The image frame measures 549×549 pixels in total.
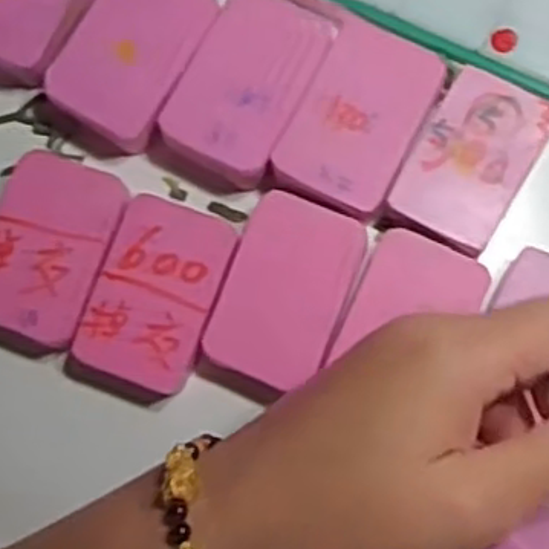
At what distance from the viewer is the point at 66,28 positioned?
0.390 m

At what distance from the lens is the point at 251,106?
37.9 cm

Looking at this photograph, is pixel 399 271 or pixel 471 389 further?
pixel 399 271

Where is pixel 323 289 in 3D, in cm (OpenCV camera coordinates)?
(1.9, 0.6, 37.3)

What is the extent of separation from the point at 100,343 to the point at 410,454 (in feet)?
0.523

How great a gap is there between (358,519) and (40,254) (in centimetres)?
18.7

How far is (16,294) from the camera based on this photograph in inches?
14.75

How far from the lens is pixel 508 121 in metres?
0.376

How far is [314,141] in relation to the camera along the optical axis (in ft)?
1.229

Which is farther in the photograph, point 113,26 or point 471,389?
point 113,26

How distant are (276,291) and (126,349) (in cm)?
6.2

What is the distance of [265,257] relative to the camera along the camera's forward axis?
0.373 meters

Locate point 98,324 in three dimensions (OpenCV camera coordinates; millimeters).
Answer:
(-68, 20, 369)

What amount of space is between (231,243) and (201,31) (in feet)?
0.288

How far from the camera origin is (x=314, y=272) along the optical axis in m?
0.373

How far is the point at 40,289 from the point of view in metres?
0.373

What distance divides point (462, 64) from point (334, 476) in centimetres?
20.0

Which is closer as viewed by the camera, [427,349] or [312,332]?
[427,349]

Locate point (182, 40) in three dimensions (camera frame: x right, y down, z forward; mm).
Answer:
(-37, -94, 386)

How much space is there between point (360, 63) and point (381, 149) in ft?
0.119

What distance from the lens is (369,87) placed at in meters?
0.378
